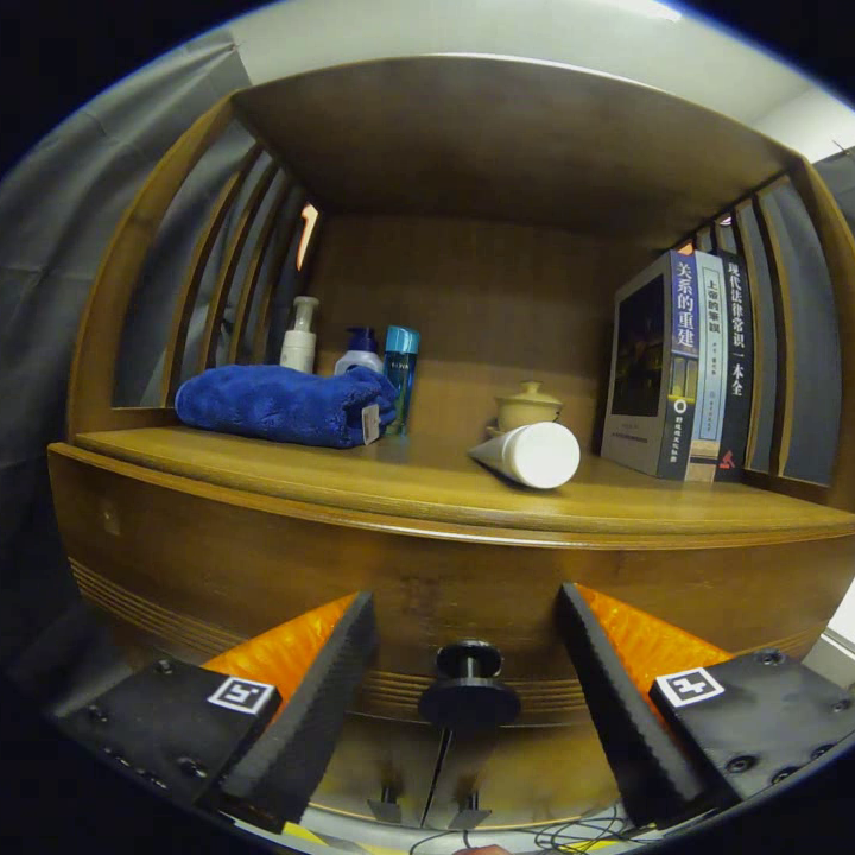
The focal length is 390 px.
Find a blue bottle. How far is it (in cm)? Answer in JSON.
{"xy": [400, 368], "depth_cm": 47.4}
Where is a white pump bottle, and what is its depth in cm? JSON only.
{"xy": [301, 336], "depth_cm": 47.2}
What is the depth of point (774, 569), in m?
0.151
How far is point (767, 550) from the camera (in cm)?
15.0
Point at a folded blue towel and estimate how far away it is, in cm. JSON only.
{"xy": [285, 403], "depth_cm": 26.7}
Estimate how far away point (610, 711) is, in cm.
6.9
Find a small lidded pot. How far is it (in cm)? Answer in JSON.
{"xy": [526, 407], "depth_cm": 43.6}
